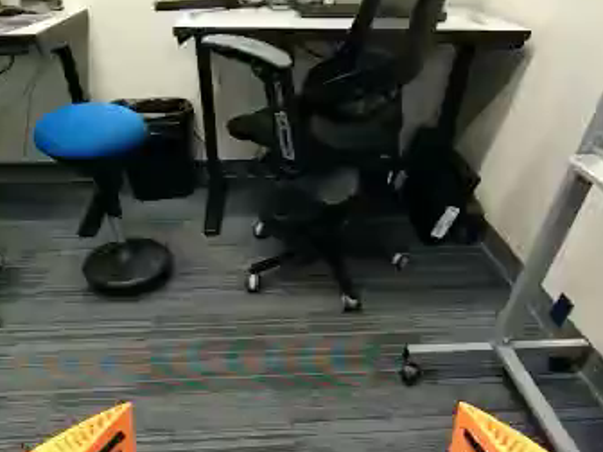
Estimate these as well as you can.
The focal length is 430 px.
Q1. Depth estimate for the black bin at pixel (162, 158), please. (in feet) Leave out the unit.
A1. 6.8

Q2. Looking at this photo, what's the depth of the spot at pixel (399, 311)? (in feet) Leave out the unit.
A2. 5.0

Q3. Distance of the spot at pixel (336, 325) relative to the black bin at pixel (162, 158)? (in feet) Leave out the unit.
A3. 3.9

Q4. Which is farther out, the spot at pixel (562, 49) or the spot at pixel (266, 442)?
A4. spot at pixel (562, 49)

